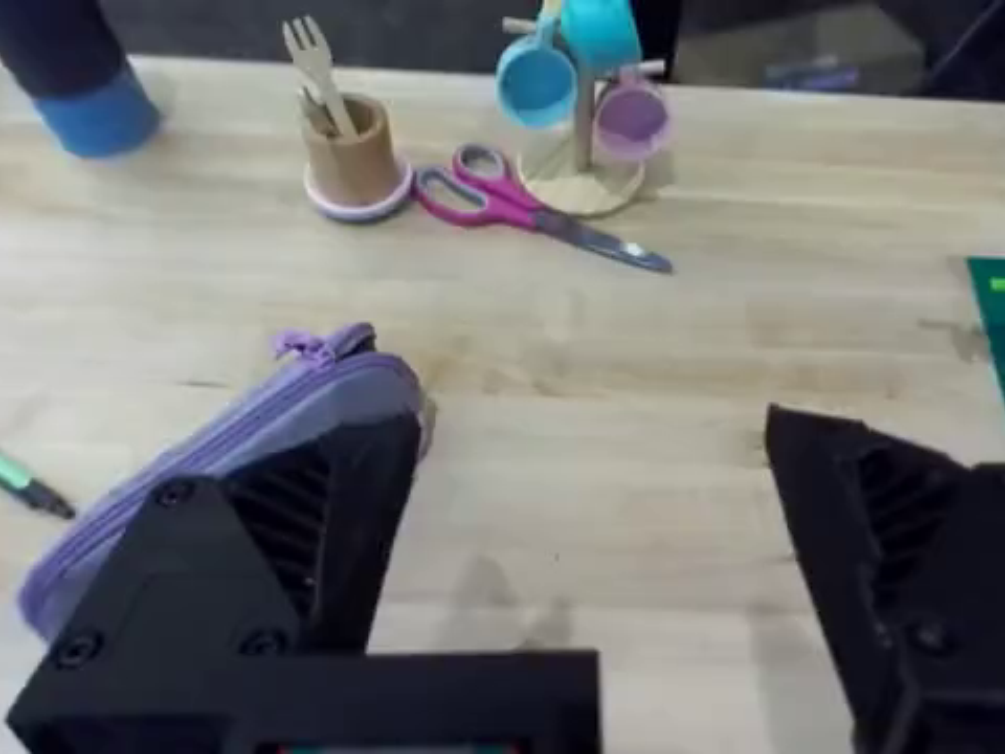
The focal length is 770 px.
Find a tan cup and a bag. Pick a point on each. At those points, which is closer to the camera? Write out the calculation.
Tan cup: at (352, 160), depth ≈ 52.8 cm
Bag: at (348, 384), depth ≈ 39.6 cm
Comparison: 39.6 < 52.8
Closer: bag
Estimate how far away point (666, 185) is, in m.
0.611
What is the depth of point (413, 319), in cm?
53.3
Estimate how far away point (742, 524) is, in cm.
47.2
